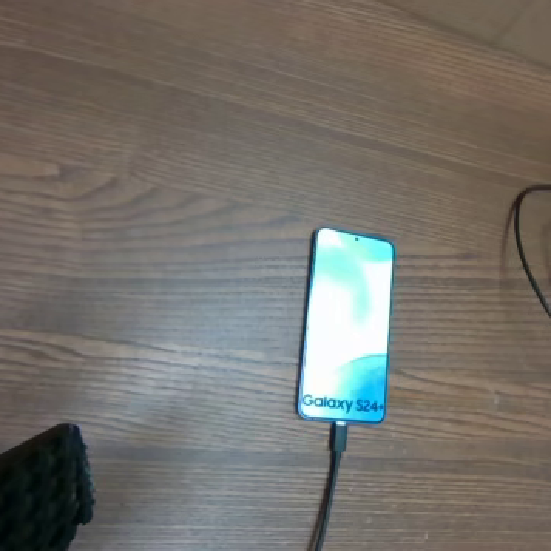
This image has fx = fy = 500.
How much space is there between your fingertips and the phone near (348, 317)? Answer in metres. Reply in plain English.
Measured at the fingertips, my distance to the phone near (348, 317) is 0.325 m.
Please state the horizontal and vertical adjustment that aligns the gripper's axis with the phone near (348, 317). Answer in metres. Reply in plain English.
The alignment correction needed for the phone near (348, 317) in the gripper frame is 0.015 m to the right and 0.145 m down.
